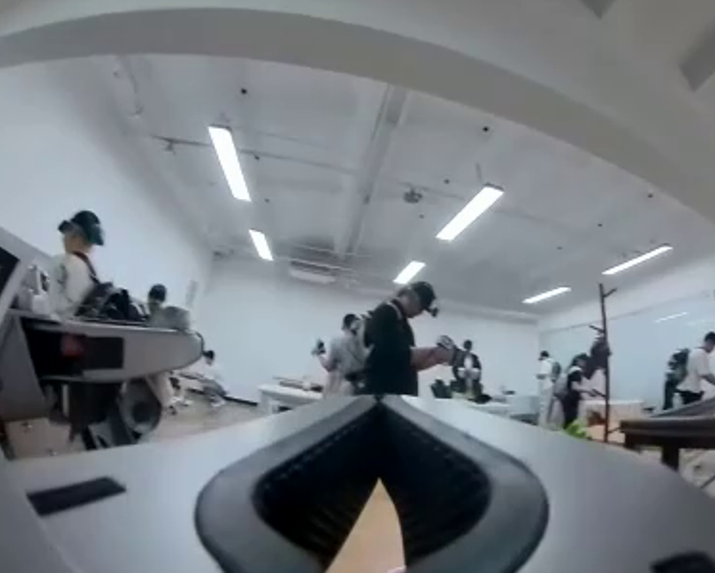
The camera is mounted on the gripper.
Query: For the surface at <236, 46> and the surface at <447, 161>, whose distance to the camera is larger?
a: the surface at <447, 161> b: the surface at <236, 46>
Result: a
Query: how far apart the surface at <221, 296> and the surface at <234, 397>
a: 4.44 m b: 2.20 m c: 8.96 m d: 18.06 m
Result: b
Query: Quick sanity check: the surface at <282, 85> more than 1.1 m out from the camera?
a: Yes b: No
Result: a
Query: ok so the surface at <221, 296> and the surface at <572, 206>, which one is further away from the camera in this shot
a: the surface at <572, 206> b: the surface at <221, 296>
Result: b
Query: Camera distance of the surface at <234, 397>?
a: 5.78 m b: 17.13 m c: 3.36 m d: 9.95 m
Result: a
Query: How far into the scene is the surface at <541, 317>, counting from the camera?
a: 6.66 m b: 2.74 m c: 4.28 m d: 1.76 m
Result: a
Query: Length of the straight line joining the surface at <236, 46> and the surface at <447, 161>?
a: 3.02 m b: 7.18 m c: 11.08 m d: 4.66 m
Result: a
